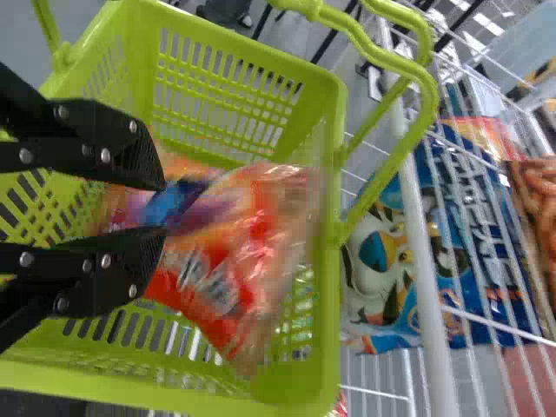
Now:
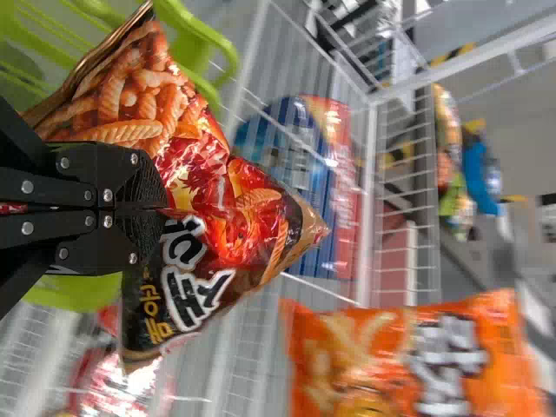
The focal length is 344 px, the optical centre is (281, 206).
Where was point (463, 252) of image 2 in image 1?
out of view
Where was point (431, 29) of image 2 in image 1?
[503, 58]
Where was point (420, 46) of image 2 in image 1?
[497, 77]
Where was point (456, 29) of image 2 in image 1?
[534, 47]
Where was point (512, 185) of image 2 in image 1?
out of view
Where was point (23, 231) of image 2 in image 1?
on the gripper
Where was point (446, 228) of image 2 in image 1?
out of view
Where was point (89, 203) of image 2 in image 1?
on the gripper
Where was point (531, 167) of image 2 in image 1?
out of view
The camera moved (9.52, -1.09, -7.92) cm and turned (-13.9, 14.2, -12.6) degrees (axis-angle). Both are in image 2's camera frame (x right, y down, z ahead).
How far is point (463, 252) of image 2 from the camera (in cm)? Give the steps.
In image 1: out of view, so can't triangulate
Estimated depth ~ 133.8 cm
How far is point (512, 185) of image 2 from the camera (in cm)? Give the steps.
In image 1: out of view, so can't triangulate
Estimated depth ~ 211.1 cm
